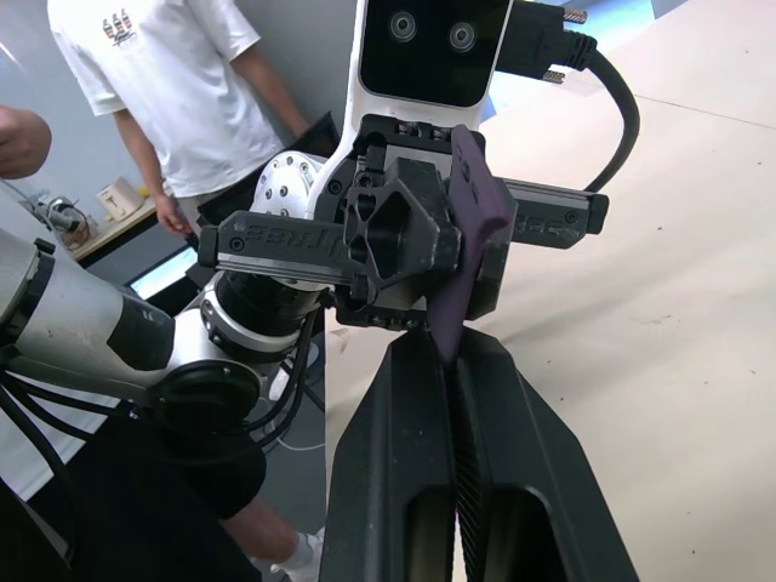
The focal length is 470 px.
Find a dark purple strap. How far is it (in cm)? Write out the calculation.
Pixel: (478, 203)
Opposite edges: (455, 358), (483, 157)
Apparent span = √((483 - 455)² + (358 - 157)²) = 203 px
True span ≈ 3.4 cm
Distance from the camera = focal length · true span / apparent span = 470 · 3.4 / 203 = 7.9 cm
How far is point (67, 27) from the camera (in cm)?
106.0
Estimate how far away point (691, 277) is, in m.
0.283
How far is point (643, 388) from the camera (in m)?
0.243
